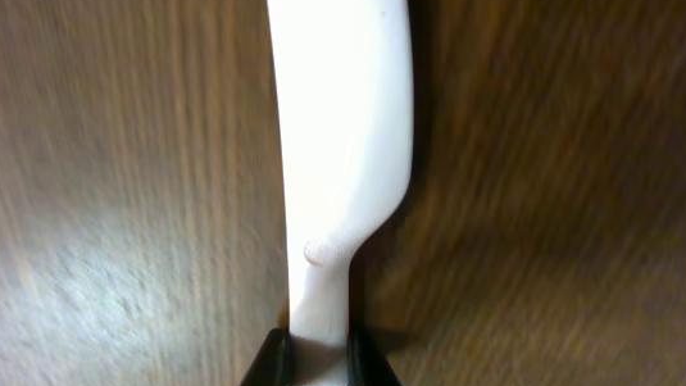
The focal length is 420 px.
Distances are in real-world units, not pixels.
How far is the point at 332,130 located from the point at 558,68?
0.039 m

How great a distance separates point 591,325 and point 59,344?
0.416ft

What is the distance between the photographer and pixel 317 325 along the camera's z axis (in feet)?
0.295

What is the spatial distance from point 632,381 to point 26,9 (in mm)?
147

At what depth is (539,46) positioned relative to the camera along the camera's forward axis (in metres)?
0.069

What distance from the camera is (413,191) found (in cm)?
8.0

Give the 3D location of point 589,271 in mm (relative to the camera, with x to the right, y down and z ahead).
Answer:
(51, 16, 87)

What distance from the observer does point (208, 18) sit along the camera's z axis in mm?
67

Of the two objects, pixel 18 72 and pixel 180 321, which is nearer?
pixel 18 72

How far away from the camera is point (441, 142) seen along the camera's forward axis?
76 mm

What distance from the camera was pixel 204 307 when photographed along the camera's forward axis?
9.3cm

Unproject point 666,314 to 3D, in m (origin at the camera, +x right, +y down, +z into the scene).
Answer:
(0.070, 0.026, 0.092)

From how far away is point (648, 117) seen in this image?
74 millimetres

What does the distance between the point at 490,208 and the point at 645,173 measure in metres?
0.028

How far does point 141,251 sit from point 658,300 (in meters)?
0.111

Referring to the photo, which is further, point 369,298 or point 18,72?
point 369,298

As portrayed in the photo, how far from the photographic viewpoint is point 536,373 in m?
0.100

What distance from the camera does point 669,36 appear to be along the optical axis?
2.68 inches

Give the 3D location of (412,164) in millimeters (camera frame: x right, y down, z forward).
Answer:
(13, -5, 78)

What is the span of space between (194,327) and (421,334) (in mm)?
53
